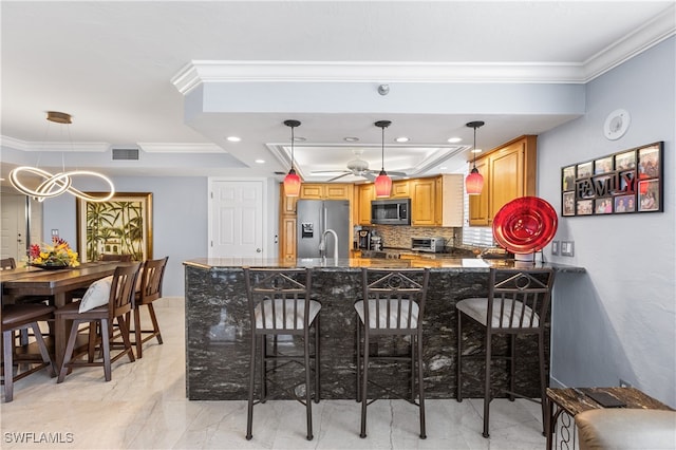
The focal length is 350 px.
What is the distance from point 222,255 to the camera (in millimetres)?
5391

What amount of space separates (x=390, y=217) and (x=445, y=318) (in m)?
2.99

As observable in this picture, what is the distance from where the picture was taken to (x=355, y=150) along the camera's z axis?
4617mm

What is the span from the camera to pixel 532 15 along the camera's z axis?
1781 millimetres

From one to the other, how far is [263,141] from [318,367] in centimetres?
199

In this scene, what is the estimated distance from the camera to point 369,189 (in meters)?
5.87

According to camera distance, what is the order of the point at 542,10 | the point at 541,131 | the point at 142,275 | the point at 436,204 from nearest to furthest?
the point at 542,10 < the point at 541,131 < the point at 142,275 < the point at 436,204

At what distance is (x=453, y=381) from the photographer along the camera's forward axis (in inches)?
103

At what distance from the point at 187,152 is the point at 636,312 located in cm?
482

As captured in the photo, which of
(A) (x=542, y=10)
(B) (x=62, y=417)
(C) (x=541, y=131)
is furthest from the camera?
(C) (x=541, y=131)

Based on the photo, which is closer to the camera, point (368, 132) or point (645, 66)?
point (645, 66)

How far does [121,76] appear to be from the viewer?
8.23ft

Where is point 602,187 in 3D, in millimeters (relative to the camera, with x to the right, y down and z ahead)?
(1674, -237, 2197)

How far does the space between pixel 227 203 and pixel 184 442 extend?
3785mm

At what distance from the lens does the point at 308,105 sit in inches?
93.7

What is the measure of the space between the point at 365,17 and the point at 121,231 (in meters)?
5.19

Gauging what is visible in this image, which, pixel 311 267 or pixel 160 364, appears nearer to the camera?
pixel 311 267

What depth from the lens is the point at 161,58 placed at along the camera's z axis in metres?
2.23

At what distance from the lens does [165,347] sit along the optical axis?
3689mm

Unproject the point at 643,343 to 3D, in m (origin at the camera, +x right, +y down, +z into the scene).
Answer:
(1.70, 0.66, 1.93)

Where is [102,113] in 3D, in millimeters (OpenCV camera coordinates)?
(-2255, -1069, 3332)

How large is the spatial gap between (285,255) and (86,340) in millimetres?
3015
